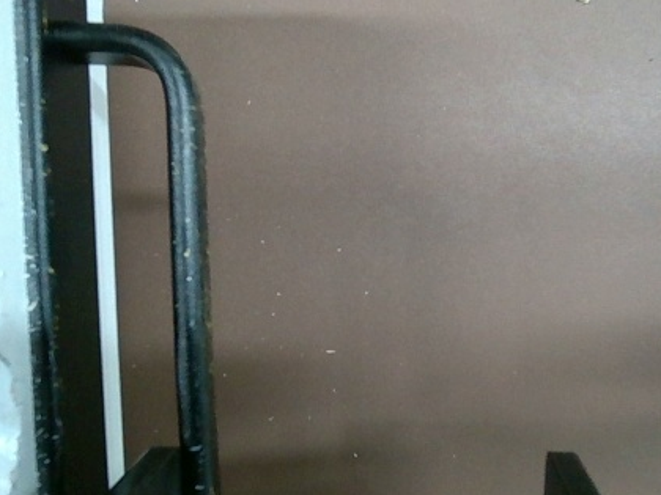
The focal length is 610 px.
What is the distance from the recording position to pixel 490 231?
11.68 inches

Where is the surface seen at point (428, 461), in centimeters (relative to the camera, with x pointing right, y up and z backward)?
(4.9, -10.6, -29.8)

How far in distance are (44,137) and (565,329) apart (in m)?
0.24

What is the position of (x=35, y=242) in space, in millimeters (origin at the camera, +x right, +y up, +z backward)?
(-67, 1, -147)

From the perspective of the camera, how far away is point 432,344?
0.977 ft

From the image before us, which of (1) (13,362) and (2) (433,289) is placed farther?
(2) (433,289)

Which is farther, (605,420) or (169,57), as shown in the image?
(605,420)

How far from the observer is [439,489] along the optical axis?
29.7 cm

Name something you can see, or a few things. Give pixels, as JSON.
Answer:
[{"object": "black bar handle", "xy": [191, 313]}]

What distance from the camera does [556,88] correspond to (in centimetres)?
29.6

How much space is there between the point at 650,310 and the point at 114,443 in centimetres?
25.1

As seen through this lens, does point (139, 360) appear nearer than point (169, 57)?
No

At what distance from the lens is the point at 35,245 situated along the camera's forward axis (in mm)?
147

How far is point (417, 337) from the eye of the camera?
29.8 centimetres

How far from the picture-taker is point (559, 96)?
11.63 inches

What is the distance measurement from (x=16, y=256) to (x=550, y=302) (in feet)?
0.77

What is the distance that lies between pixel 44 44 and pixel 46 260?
0.05m

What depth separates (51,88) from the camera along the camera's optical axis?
0.15 m
